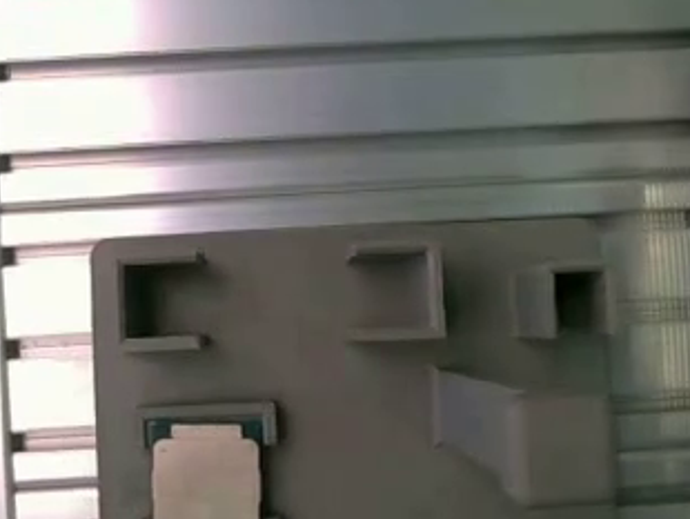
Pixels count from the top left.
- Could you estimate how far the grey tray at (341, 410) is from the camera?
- 14.7 inches.
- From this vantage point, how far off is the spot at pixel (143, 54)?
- Roughly 15.0 inches.
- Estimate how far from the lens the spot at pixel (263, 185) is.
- Roughly 15.1 inches from the viewpoint.
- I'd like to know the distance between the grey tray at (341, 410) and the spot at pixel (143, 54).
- roughly 6.9 inches
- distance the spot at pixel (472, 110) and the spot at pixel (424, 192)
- About 1.7 inches apart.
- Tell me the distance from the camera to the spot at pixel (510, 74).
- 15.6 inches or so.
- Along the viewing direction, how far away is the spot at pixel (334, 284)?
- 14.8 inches, roughly.
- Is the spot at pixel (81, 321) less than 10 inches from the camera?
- no
